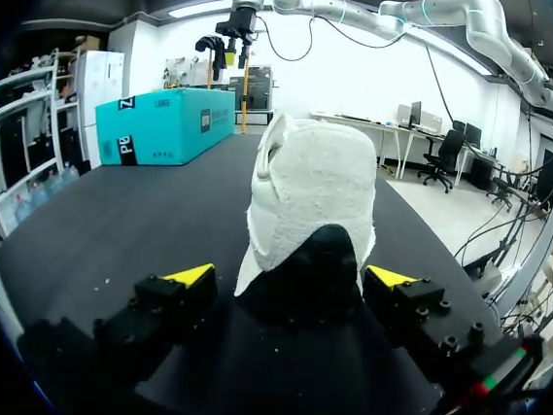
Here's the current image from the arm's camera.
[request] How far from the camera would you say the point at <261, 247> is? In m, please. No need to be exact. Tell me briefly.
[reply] Roughly 0.1 m.
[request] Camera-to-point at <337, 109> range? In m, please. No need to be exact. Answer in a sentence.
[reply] That's 2.8 m.
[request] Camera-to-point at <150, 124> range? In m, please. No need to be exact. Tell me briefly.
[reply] Approximately 0.3 m.
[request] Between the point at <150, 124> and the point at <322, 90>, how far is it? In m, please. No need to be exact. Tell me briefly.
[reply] Straight line: 3.0 m.
